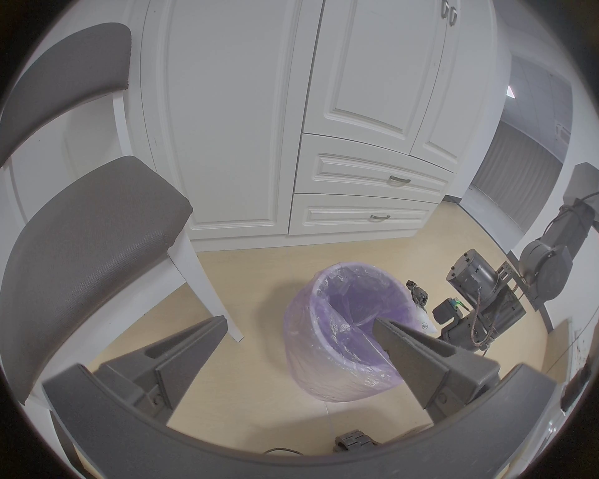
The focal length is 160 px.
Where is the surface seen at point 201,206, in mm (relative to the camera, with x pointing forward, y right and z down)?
(454, -305, -105)

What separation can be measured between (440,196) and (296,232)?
30.56 inches

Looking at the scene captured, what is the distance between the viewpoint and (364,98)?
321mm

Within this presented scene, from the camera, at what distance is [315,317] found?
0.850 feet

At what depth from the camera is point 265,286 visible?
548 millimetres

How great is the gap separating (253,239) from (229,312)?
0.927ft

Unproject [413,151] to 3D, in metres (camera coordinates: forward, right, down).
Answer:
(0.458, 0.411, -0.317)

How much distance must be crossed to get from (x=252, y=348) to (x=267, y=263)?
0.308m

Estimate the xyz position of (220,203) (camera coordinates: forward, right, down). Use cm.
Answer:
(46.5, -24.3, -11.5)

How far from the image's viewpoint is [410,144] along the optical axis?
0.437 metres

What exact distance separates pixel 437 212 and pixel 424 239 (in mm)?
682

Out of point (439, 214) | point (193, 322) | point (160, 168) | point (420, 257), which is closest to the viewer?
point (160, 168)

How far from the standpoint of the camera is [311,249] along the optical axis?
2.293 feet

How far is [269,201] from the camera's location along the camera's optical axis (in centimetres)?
50.3

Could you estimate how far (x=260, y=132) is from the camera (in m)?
0.347

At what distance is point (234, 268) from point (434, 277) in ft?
3.132

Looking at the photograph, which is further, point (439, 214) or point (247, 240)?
point (439, 214)

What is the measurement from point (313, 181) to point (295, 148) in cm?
11.9

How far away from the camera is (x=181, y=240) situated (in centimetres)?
13.4

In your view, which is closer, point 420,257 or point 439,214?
point 420,257

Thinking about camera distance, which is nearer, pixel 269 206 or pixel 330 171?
pixel 330 171

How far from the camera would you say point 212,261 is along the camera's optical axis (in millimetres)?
581

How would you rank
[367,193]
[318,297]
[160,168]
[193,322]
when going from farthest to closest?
1. [367,193]
2. [193,322]
3. [160,168]
4. [318,297]
